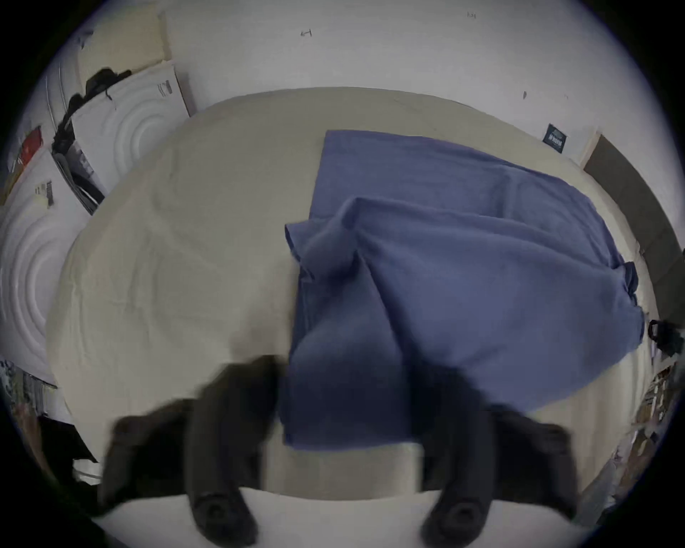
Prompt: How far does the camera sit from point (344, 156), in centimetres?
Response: around 20.4 centimetres

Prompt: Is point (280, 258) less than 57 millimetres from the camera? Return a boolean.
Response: false

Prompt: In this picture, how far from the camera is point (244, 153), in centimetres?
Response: around 22.5 centimetres

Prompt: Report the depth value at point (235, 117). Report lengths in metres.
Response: around 0.360 metres

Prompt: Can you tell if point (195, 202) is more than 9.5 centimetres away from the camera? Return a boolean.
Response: true

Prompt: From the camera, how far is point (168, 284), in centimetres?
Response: around 12.8 centimetres

